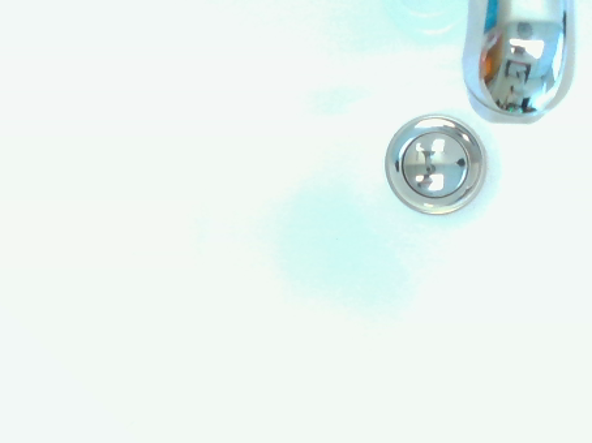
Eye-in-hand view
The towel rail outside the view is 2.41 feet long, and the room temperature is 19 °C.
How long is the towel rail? The towel rail is 2.41 feet long.
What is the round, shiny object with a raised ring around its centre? A sink drain
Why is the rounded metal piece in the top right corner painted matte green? It isn't matte green; it has a shiny, mirror-like silver finish.
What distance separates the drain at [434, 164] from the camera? ~502 millimetres
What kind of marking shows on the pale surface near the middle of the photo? There is a faint, soft-edged patch of pale turquoise.
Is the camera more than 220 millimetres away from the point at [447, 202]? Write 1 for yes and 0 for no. 1
